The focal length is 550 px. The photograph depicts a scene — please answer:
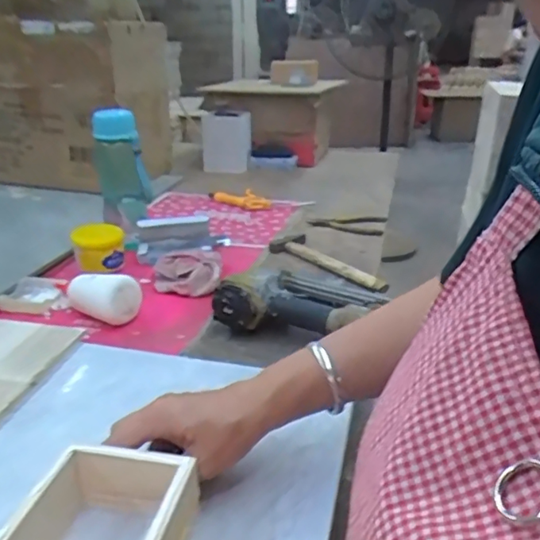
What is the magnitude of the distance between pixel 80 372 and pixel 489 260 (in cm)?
48.8

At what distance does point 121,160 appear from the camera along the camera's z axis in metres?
0.925

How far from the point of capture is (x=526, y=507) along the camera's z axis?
6.37 inches

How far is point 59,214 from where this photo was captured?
1162mm

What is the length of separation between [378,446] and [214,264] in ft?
1.980

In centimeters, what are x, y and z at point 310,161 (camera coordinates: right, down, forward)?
(11.5, -30.4, 155.4)

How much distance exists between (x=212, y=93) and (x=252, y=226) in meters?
0.606

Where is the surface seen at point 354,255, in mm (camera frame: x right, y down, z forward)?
(143, -25, 937)

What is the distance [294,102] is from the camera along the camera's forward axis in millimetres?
1502

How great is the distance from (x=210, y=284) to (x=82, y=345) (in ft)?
0.711

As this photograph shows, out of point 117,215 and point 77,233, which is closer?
point 77,233

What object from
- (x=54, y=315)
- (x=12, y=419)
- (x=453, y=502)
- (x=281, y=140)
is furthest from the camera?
(x=281, y=140)

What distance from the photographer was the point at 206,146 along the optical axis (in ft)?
4.902

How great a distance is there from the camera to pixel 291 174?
61.55 inches

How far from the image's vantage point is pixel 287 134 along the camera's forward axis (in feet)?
4.926

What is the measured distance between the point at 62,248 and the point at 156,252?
1.063 ft

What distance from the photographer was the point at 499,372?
188 millimetres

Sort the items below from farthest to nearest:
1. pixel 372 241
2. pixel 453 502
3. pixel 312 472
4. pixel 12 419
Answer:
pixel 372 241
pixel 12 419
pixel 312 472
pixel 453 502

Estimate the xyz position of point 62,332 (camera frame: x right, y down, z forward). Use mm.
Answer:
(-253, 76, 676)

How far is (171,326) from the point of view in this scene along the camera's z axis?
2.346 ft

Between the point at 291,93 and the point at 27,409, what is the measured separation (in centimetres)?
118.7

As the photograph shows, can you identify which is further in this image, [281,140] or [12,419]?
[281,140]

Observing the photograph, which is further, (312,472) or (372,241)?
(372,241)
